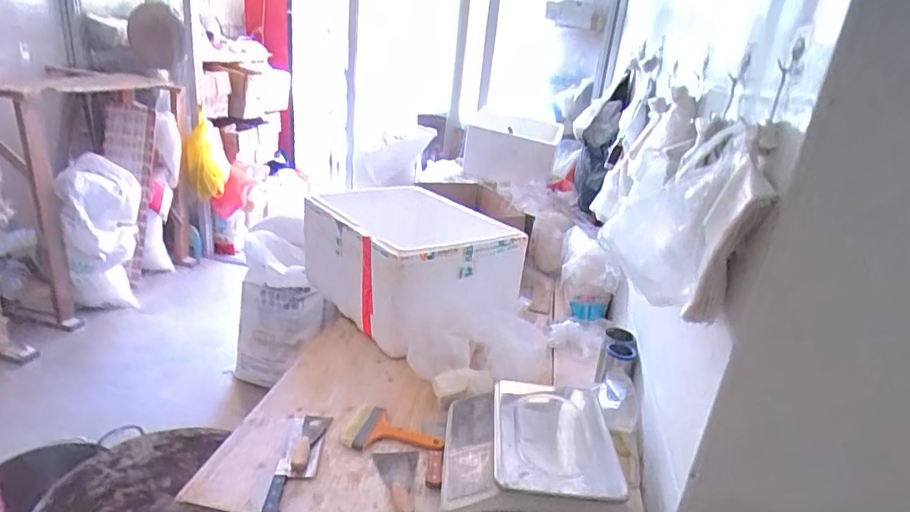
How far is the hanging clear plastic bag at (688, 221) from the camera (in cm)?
77.0
